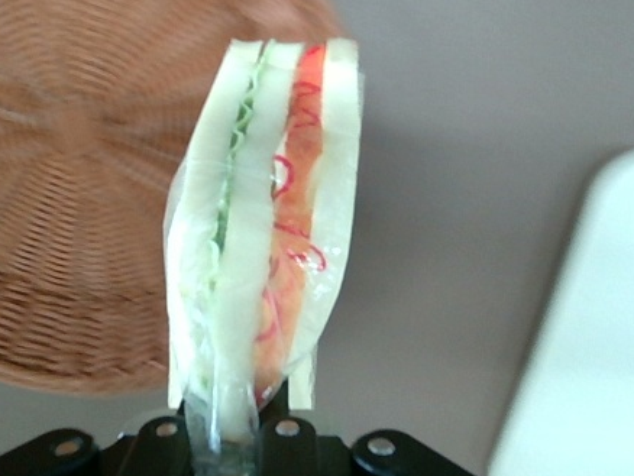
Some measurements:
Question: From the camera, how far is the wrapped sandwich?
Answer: 13 cm

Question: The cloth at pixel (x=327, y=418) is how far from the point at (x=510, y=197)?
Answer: This photo doesn't show any cloth.

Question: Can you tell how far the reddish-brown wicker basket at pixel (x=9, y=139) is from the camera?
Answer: 30 cm

